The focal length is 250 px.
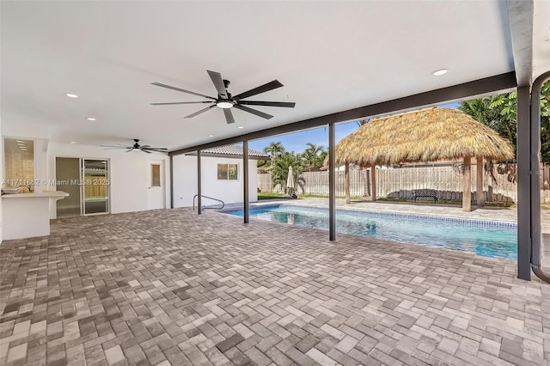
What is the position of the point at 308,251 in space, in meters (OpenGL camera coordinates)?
(0.61, -1.25, -4.68)

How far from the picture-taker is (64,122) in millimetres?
5902

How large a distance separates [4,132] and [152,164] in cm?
573

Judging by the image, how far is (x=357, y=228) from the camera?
25.8ft

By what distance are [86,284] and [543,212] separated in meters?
11.6

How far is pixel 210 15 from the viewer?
2.08m

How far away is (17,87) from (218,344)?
452 centimetres

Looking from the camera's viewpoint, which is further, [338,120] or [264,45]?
[338,120]

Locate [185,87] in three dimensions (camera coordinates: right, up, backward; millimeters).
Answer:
(-1297, 1383, -3680)

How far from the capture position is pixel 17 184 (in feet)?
21.8

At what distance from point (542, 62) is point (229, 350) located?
4.37 m

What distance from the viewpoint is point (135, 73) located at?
3207 mm

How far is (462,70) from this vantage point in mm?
3119

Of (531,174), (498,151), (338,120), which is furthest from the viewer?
(498,151)

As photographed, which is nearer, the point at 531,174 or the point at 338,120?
the point at 531,174

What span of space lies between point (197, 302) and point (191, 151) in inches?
335

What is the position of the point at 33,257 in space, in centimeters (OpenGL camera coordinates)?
(-423, -130, -445)

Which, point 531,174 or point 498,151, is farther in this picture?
point 498,151

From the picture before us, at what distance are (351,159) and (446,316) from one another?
923cm

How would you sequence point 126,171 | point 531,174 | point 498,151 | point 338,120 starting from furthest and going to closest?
point 126,171 > point 498,151 > point 338,120 > point 531,174

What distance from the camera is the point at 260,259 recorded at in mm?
4223

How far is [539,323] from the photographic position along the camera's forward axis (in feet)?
7.60

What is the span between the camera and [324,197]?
52.8 ft
